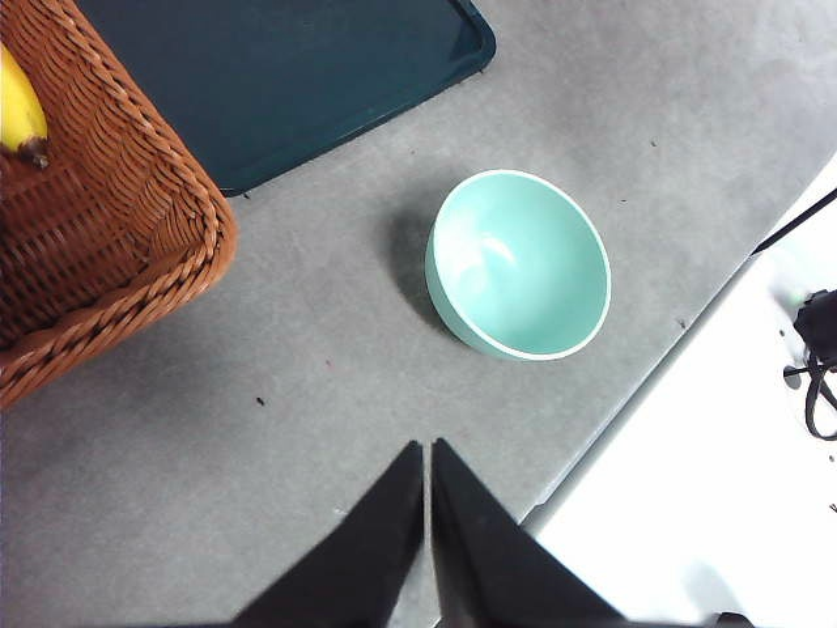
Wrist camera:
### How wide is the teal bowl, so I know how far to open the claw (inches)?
4.7

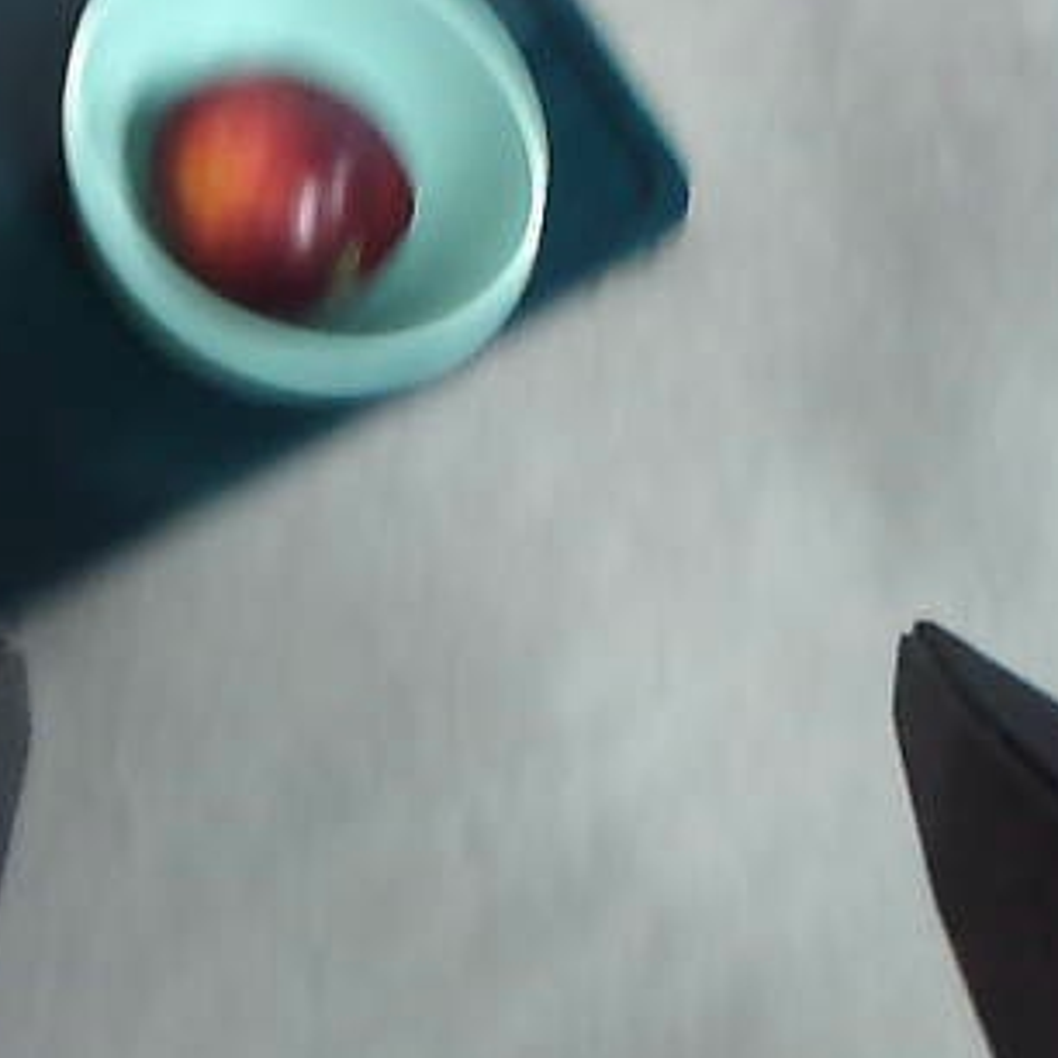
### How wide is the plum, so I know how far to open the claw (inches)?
2.3

